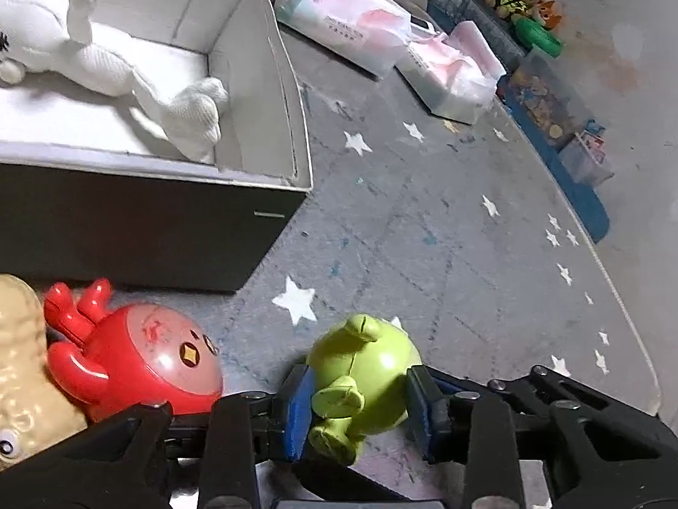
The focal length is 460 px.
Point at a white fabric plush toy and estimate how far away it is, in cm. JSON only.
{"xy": [39, 26], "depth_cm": 14.8}
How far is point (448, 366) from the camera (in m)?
0.24
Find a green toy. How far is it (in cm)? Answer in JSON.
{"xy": [360, 362], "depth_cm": 14.5}
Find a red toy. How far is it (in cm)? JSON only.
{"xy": [124, 356], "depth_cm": 10.8}
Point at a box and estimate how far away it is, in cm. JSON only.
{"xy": [42, 176], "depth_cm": 9.7}
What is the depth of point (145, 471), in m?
0.07
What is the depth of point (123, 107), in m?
0.20
